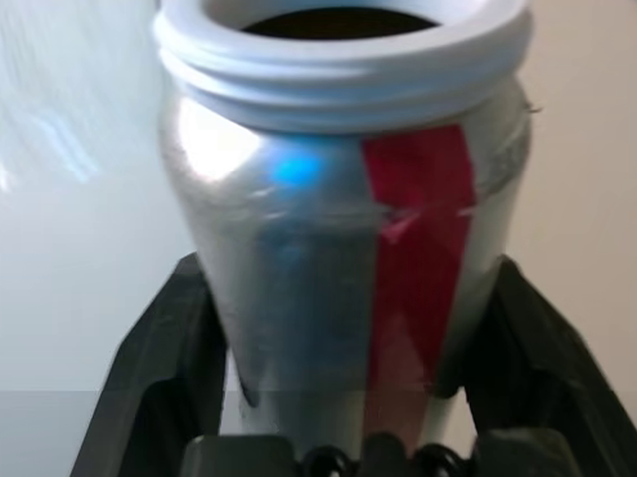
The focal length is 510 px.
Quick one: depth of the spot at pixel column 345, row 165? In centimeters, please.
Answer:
Around 6.1 cm.
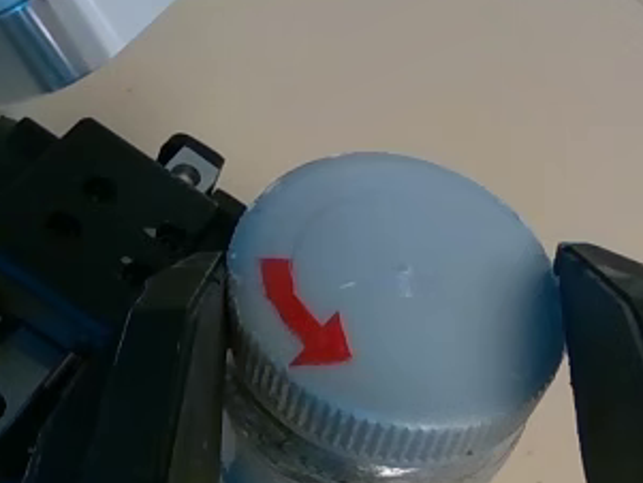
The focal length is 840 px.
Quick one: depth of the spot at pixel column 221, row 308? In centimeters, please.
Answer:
Around 12.3 cm.
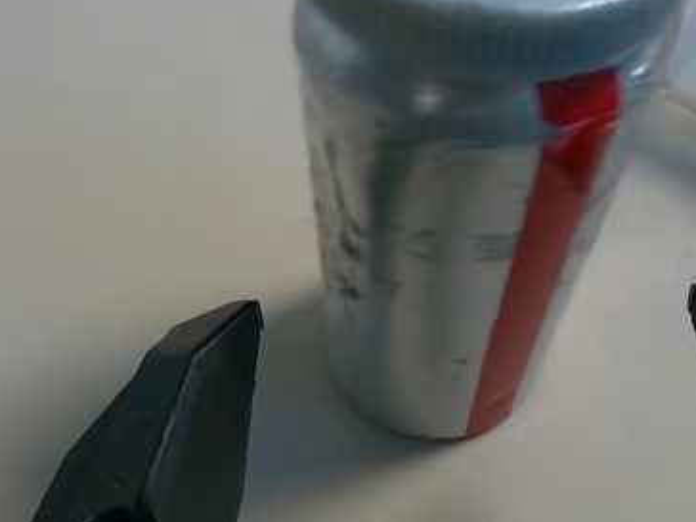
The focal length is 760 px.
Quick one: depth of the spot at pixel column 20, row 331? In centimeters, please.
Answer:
Around 19.0 cm.
